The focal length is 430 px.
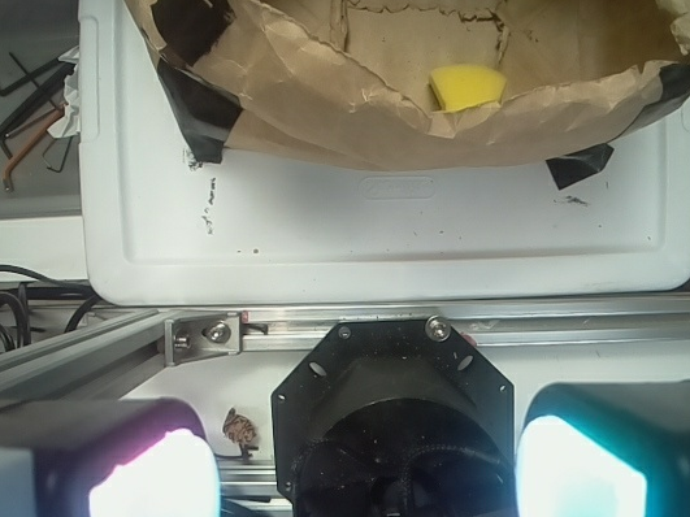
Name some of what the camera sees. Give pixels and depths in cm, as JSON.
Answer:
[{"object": "aluminium rail", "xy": [567, 325], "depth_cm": 28.3}, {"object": "sponge", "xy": [465, 85], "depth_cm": 25.1}]

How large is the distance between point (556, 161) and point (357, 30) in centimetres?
15.7

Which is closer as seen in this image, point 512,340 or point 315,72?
point 315,72

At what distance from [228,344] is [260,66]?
0.180m

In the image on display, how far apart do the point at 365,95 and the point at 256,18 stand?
0.048 metres

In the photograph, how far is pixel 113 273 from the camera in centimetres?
28.5

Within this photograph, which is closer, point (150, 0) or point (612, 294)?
point (150, 0)

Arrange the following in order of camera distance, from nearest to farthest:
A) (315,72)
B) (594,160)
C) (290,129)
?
(315,72) → (290,129) → (594,160)

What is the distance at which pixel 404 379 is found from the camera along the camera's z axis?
0.766ft

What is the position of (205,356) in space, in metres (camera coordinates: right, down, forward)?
(-0.090, 0.063, 0.274)

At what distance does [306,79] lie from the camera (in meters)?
0.158

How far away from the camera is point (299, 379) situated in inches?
10.84

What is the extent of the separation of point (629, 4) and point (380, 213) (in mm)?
200

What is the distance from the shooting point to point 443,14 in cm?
28.4

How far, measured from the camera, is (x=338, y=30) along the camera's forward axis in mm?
279

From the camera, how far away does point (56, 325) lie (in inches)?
11.91

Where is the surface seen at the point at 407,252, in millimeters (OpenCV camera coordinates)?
(42, -4, 287)

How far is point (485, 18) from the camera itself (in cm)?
28.1
